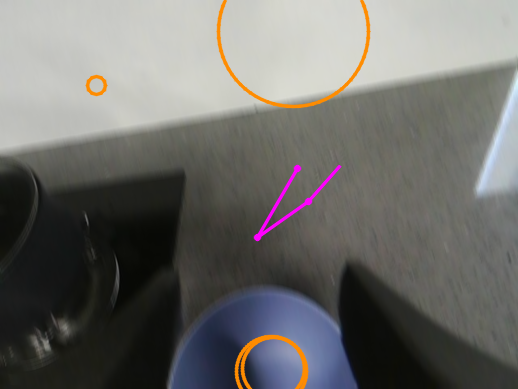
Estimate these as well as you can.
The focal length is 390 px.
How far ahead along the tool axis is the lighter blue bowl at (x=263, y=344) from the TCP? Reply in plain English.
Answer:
Along where the gripper points, the separation between its tips and the lighter blue bowl at (x=263, y=344) is 19.9cm.
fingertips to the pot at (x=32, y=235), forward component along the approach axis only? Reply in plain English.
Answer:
To be level with the pot at (x=32, y=235), the gripper must still advance 21.2cm.
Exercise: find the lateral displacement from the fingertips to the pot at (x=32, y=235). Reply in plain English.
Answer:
The side-to-side move that centers the gripper on the pot at (x=32, y=235) is 19.6cm to the left.
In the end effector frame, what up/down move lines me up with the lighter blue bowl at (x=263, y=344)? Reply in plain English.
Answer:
In the tool frame, the up-or-down offset from the tool line to the lighter blue bowl at (x=263, y=344) is 19.9cm down.
